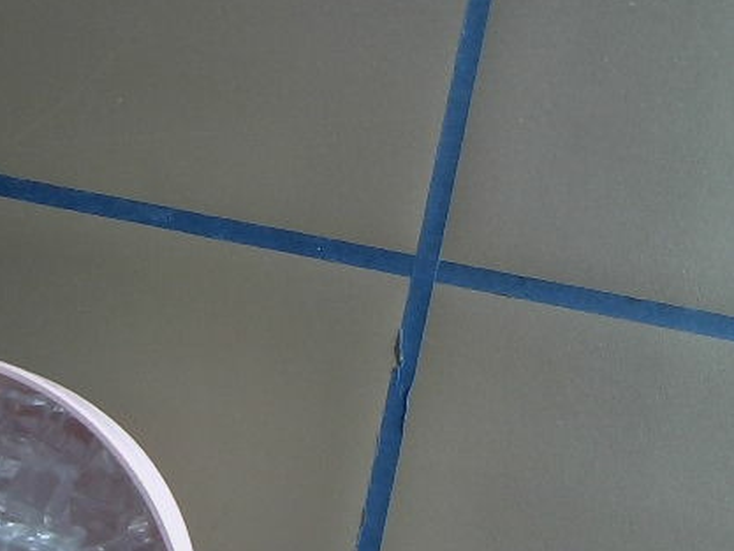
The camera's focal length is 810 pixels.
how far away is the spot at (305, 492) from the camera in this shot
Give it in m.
Around 0.355 meters.
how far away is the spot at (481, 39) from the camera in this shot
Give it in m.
Around 0.364 meters.
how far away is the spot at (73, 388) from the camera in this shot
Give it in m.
Around 0.363 meters.
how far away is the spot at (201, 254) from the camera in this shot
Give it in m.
Around 0.364 meters.
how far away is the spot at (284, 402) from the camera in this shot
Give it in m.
Around 0.358 meters.
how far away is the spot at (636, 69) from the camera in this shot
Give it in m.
Around 0.360 meters.
